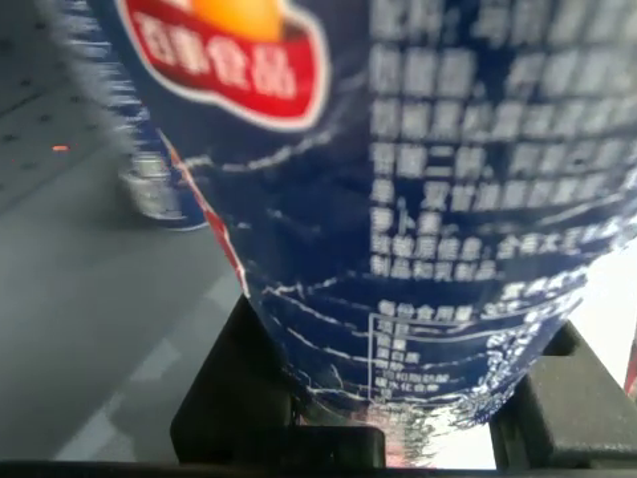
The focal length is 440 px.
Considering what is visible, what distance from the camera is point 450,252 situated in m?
0.045

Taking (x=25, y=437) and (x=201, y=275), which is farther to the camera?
(x=201, y=275)

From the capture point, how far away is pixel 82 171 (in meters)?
0.310

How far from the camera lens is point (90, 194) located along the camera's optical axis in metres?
0.299

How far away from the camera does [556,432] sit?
67 mm

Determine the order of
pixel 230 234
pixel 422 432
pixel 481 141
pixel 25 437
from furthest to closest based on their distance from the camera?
pixel 25 437
pixel 422 432
pixel 230 234
pixel 481 141

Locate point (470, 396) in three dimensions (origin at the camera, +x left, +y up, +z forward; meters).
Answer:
(-0.025, -0.026, 0.069)

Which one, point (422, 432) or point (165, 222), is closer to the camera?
point (422, 432)

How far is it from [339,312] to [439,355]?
16mm

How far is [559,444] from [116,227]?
275 mm

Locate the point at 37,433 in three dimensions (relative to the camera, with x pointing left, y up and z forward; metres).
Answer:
(0.126, -0.088, 0.203)

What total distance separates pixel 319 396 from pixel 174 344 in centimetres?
17.9

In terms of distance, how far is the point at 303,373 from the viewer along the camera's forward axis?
73 mm

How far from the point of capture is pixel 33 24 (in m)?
0.264

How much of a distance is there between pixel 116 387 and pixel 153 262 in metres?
0.076

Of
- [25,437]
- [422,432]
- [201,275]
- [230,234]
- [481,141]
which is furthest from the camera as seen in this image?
[201,275]

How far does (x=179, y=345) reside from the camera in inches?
9.25

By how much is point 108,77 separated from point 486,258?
0.741ft

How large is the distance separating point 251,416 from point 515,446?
48 millimetres

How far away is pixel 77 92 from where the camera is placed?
0.993ft

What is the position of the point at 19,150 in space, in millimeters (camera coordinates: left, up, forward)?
(187, 55, 285)

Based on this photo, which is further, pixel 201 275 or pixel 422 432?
pixel 201 275

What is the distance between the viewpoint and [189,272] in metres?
0.264
